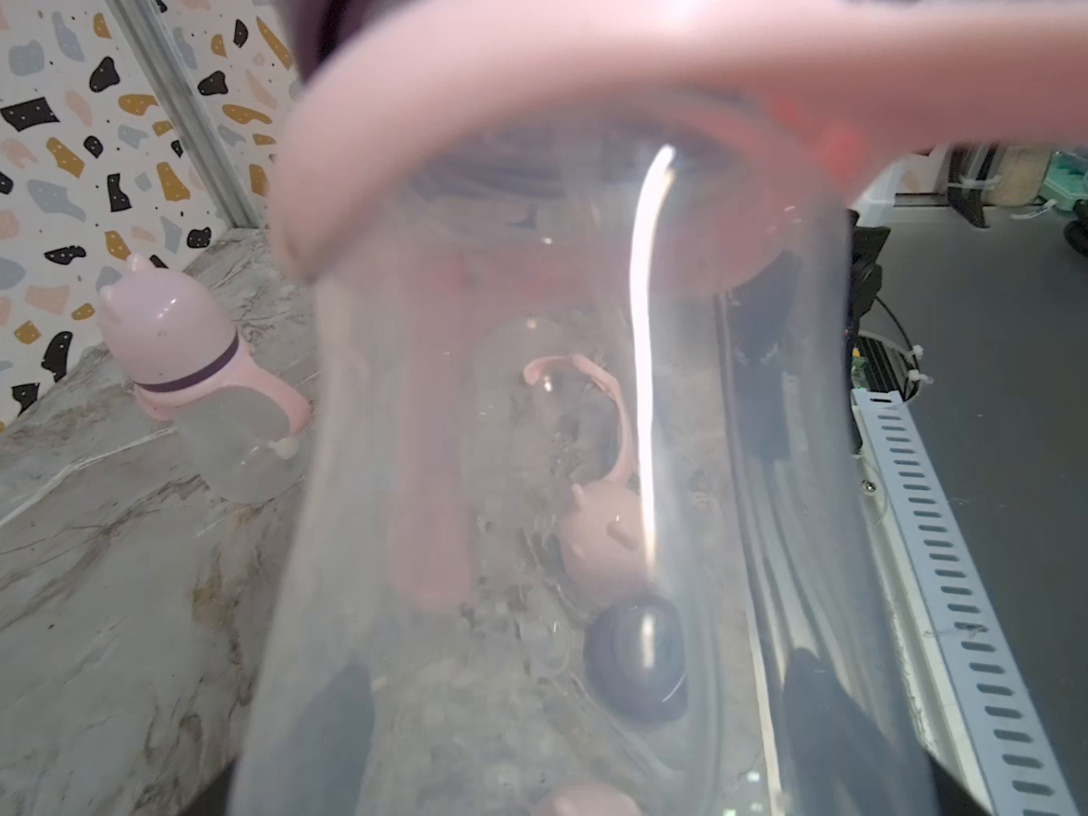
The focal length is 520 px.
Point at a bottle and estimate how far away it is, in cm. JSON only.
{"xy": [238, 412], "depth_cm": 38.1}
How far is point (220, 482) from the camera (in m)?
0.42
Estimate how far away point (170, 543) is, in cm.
41.1
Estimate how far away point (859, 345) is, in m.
0.51
